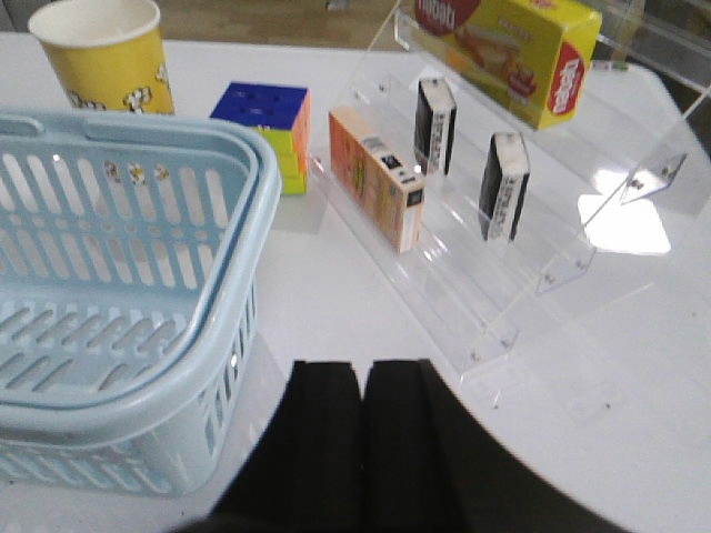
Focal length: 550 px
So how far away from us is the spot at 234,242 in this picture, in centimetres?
30.3 cm
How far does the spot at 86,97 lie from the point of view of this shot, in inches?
20.8 in
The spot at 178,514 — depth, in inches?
14.6 in
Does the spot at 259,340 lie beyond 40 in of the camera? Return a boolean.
False
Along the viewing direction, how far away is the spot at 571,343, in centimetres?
47.6 cm
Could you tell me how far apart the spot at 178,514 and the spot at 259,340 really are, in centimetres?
14.8 cm
